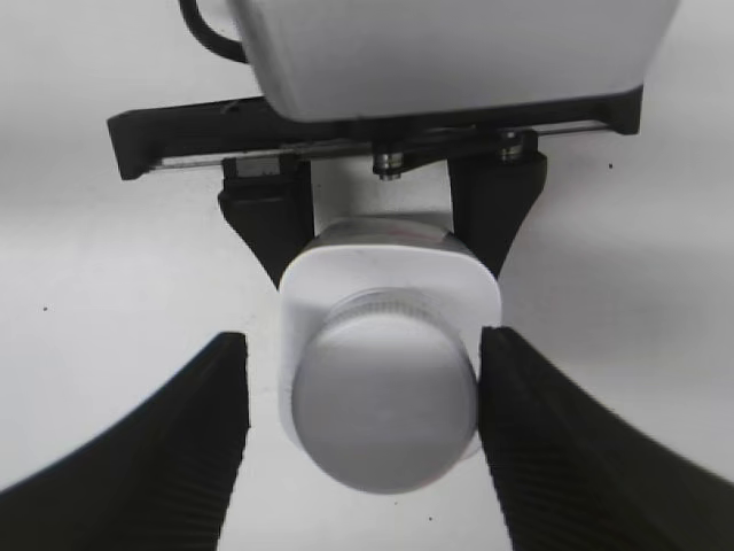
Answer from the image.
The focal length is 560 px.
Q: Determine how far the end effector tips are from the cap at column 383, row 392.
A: Something like 1.2 cm.
